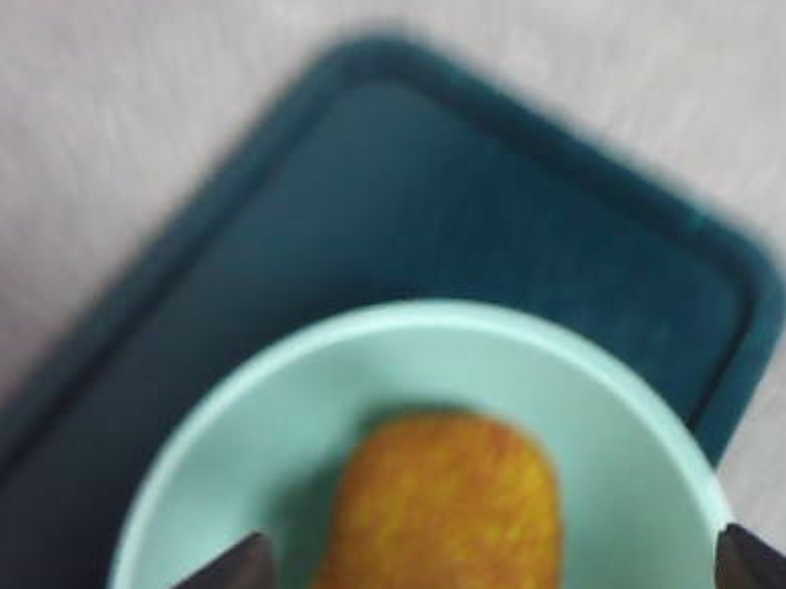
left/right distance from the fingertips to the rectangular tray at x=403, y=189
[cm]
left by 3.0cm
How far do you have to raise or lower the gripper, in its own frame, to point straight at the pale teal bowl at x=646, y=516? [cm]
down by 4.2cm
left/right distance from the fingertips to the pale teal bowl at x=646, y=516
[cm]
right by 3.3cm
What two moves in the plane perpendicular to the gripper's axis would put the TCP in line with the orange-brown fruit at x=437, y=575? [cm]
left by 1.4cm, then down by 4.2cm
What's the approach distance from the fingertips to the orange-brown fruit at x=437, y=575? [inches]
approx. 2.2in
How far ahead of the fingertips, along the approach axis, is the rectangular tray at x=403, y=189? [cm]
approx. 17.2cm
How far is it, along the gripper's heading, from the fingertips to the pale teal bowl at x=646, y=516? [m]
approx. 0.078m
